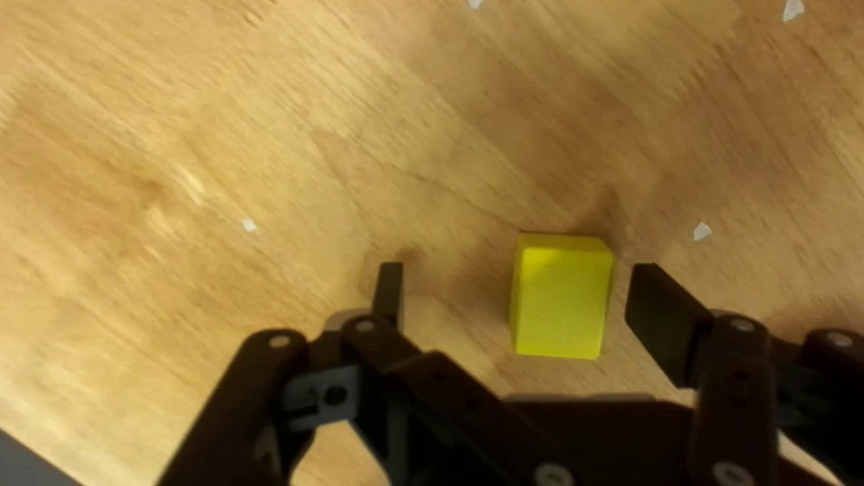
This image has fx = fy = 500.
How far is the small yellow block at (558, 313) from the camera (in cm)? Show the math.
True span: about 4.1 cm
Edges: (554, 357), (566, 235)
Apparent span = sqrt((566 - 554)^2 + (357 - 235)^2) = 123 px
Depth = focal length * true span / apparent span = 500 * 4.1 / 123 = 16.7 cm
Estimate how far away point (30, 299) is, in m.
0.197
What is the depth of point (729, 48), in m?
0.153
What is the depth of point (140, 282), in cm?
19.1
